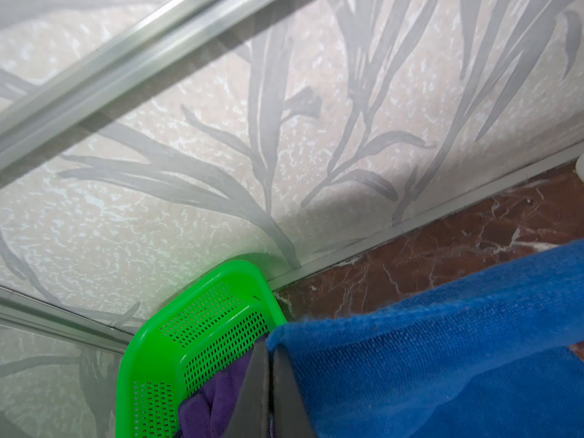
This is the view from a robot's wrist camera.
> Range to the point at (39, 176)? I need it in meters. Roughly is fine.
0.25 m.
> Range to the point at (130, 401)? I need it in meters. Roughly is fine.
0.34 m.
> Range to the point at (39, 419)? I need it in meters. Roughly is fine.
0.34 m.
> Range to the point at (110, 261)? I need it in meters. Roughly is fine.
0.36 m.
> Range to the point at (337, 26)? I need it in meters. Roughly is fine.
0.24 m.
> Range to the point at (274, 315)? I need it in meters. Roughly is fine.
0.33 m.
